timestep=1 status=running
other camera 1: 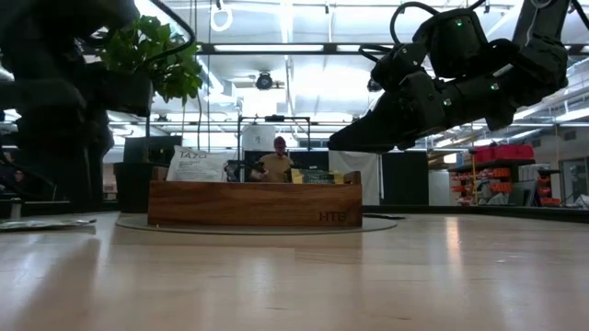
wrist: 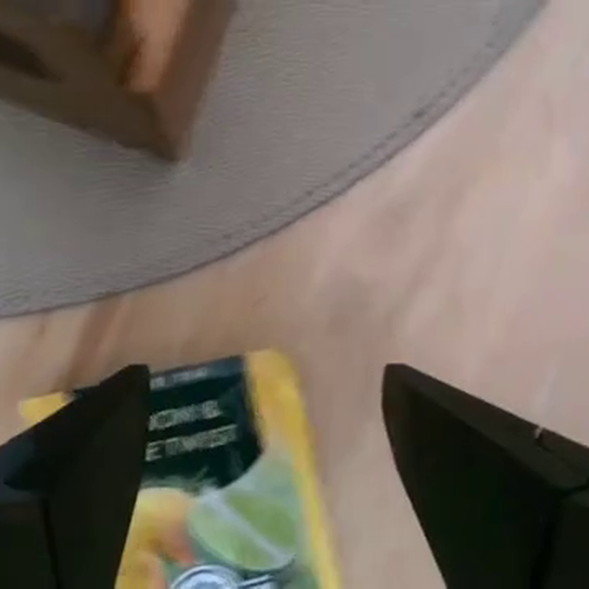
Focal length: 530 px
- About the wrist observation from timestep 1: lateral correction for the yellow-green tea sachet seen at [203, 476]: left 14 millimetres
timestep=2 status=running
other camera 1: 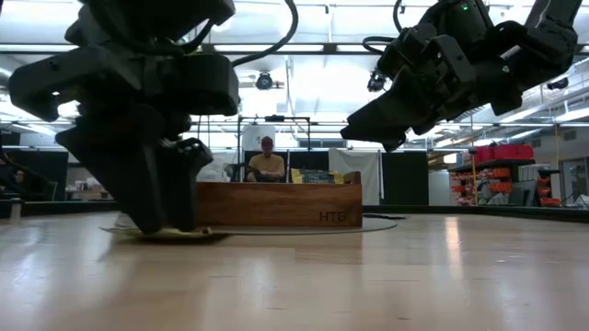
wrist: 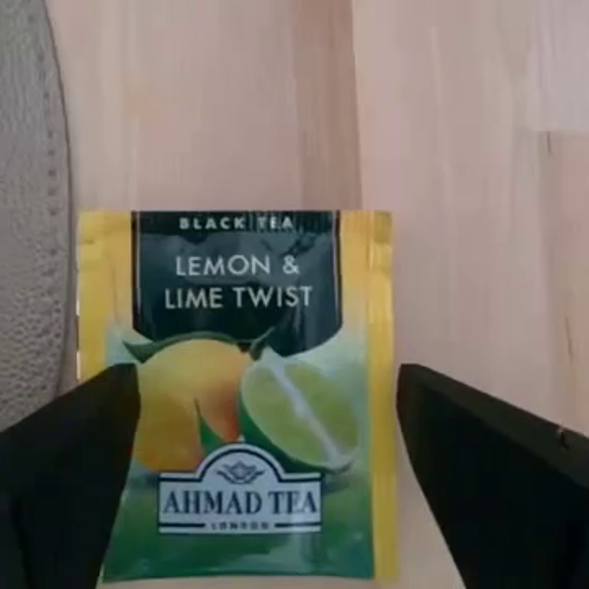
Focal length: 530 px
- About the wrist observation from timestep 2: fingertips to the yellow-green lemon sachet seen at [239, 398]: 9 millimetres
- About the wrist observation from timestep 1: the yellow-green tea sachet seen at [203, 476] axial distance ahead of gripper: 6 millimetres
